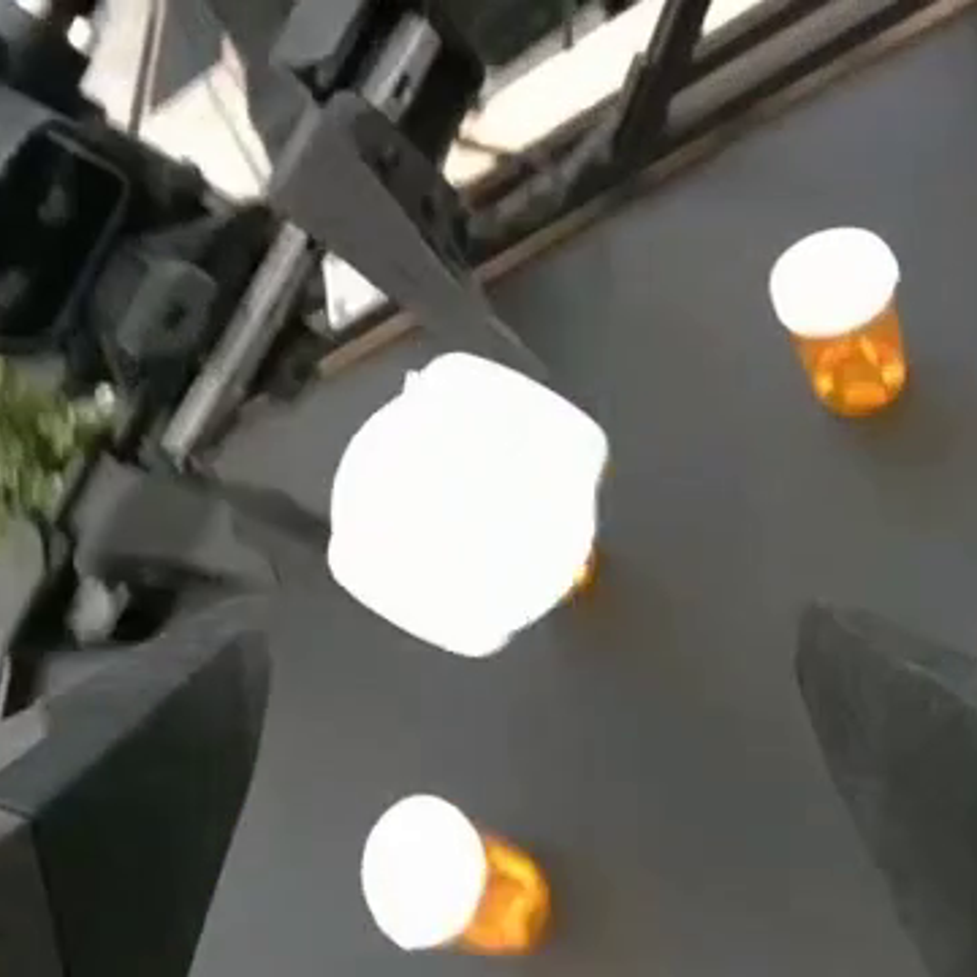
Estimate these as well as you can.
The gripper's remaining advance to be level with the cap located at <427, 869> is 14.3 centimetres.
